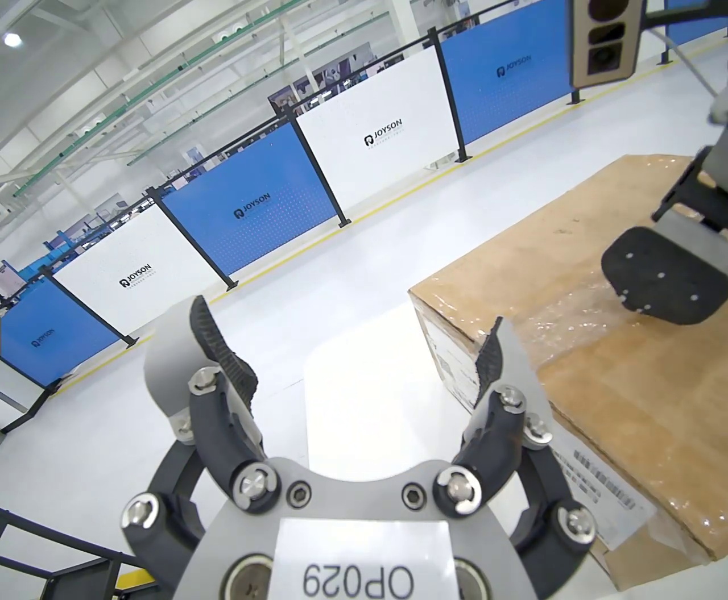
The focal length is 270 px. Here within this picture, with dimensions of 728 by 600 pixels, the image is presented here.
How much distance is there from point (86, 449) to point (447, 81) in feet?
14.088

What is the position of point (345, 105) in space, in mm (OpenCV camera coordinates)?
(-81, -1791, 2355)

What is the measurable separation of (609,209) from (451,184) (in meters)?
2.679

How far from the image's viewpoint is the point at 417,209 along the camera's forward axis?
2476 millimetres

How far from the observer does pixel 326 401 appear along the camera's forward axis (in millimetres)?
427

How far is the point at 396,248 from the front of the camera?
7.005 ft

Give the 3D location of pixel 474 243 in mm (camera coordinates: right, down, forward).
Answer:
(773, -414, 1747)

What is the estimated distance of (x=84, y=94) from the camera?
18.677 feet

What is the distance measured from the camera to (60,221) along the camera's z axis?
738.2cm

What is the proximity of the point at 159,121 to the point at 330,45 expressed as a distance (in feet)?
18.772

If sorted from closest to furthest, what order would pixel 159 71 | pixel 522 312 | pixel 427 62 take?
pixel 522 312 → pixel 427 62 → pixel 159 71

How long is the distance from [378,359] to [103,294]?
3549 millimetres

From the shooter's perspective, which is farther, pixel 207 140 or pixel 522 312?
pixel 207 140

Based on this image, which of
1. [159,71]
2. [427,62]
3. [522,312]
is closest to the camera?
[522,312]

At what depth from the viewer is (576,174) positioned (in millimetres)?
1864

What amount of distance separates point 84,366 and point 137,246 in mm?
1915

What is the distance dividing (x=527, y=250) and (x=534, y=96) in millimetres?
3613

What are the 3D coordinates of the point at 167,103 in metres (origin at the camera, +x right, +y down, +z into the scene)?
(-5.076, -5.530, 6.935)

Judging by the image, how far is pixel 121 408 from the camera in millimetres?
2071

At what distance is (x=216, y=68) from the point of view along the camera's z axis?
23.131ft

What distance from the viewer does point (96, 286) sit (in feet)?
8.796

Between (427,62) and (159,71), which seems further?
(159,71)
